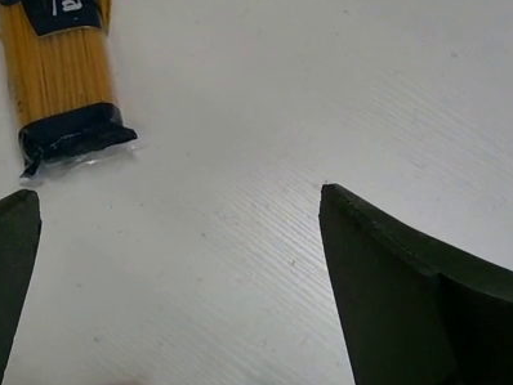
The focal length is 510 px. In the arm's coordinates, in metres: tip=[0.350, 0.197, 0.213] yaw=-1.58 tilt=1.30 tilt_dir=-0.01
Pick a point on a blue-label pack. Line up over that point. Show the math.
Blue-label pack: at (56, 65)
Spot straight below the gripper: (190, 287)
Gap right in the picture ≈ -0.089 m
Gap up in the picture ≈ 0.139 m
Picture right, in the arm's axes = (cos(yaw), sin(yaw)) = (cos(-1.58), sin(-1.58)) = (-0.009, -1.000)
Picture up, in the arm's axes = (-sin(yaw), cos(yaw)) = (1.000, -0.009)
Move = gap right × picture right + gap up × picture up = -0.089 × (-0.009, -1.000) + 0.139 × (1.000, -0.009) = (0.140, 0.088) m
New position = tip + move = (0.350, 0.197) + (0.140, 0.088) = (0.490, 0.285) m
Distance to move = √(0.140² + 0.088²) = 0.165 m
Lined up before the move (within 0.02 m)? 0.165 ≥ 0.02, so no
